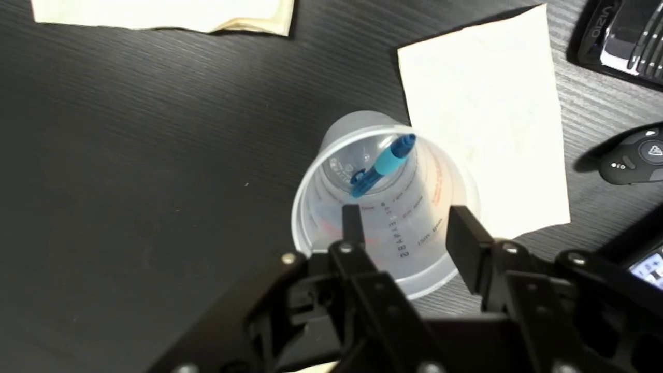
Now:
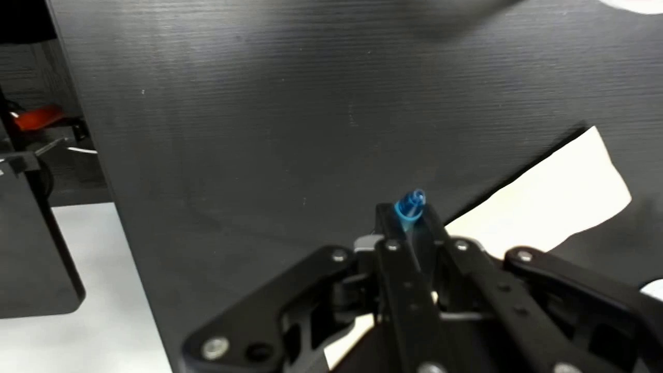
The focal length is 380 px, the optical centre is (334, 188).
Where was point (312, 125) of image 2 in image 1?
[103, 252]
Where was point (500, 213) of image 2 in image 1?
out of view
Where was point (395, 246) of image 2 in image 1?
on the gripper
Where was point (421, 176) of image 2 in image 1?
hidden
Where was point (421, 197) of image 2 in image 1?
moved
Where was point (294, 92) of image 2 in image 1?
[91, 217]
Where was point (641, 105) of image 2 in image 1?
hidden
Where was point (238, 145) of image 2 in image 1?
[16, 243]
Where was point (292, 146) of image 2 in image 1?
[77, 263]
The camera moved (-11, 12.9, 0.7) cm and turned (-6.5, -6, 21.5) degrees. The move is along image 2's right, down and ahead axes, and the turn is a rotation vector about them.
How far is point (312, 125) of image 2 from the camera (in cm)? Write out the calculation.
Match in image 1: (103, 252)
Lens distortion: small
With the camera's turn undone = (103, 252) rotated by (6.5, 6, -21.5) degrees = (186, 274)
Shift in y = 274 − 125 = 149 px
Pixels from centre = 274 − 188 = 86 px
Depth = (focal length × move down − pixels from centre × move ahead) ÷ shift = (380 × 12.9 − 86 × 0.7) ÷ 149 = (4902 − 60.2) ÷ 149 = 4841.8 ÷ 149 = 32.5 cm
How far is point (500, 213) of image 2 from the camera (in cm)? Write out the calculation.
Match in image 1: out of view, so can't triangulate
Depth by eye ≈ 38.6 cm
